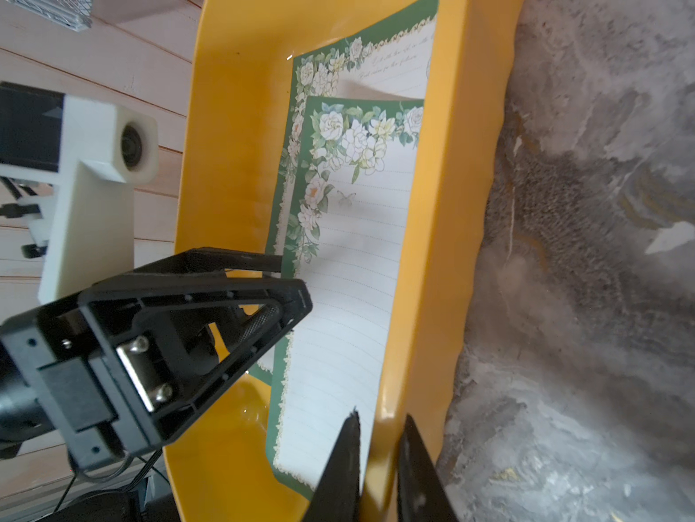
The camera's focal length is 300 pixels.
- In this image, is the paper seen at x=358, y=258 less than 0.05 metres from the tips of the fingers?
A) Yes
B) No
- B
